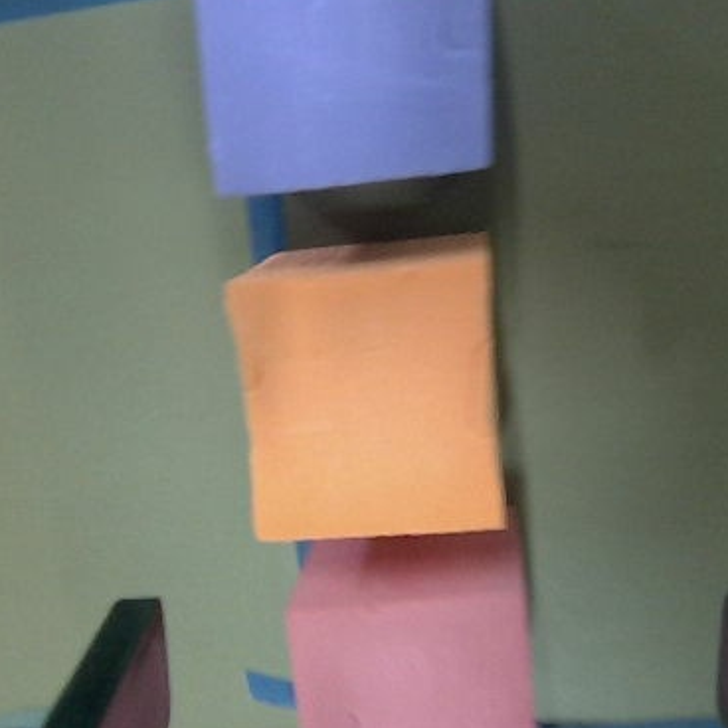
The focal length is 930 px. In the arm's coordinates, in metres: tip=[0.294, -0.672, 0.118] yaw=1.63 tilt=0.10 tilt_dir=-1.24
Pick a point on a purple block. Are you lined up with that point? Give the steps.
Purple block: pixel (345, 24)
Spot straight below the gripper: (451, 522)
Offset right in the picture ≈ -0.022 m
Offset up in the picture ≈ 0.102 m
Picture right, in the arm's axes = (cos(yaw), sin(yaw)) = (cos(1.63), sin(1.63)) = (-0.059, 0.998)
Picture up, in the arm's axes = (-sin(yaw), cos(yaw)) = (-0.998, -0.059)
Move = offset right * picture right + offset up * picture up = -0.022 * (-0.059, 0.998) + 0.102 * (-0.998, -0.059) = (-0.100, -0.028) m
New position = tip + move = (0.294, -0.672) + (-0.100, -0.028) = (0.194, -0.700) m
Length of the move = sqrt((-0.100)^2 + (-0.028)^2) = 0.104 m
Lined up (within 0.02 m)? 0.104 >= 0.02, so no
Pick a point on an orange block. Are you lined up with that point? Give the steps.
Orange block: pixel (366, 341)
Spot straight below the gripper: (451, 522)
Offset right in the picture ≈ -0.019 m
Offset up in the picture ≈ 0.039 m
Picture right, in the arm's axes = (cos(yaw), sin(yaw)) = (cos(1.63), sin(1.63)) = (-0.059, 0.998)
Picture up, in the arm's axes = (-sin(yaw), cos(yaw)) = (-0.998, -0.059)
Move = offset right * picture right + offset up * picture up = -0.019 * (-0.059, 0.998) + 0.039 * (-0.998, -0.059) = (-0.038, -0.021) m
New position = tip + move = (0.294, -0.672) + (-0.038, -0.021) = (0.256, -0.693) m
Length of the move = sqrt((-0.038)^2 + (-0.021)^2) = 0.043 m
Lined up (within 0.02 m)? 0.043 >= 0.02, so no
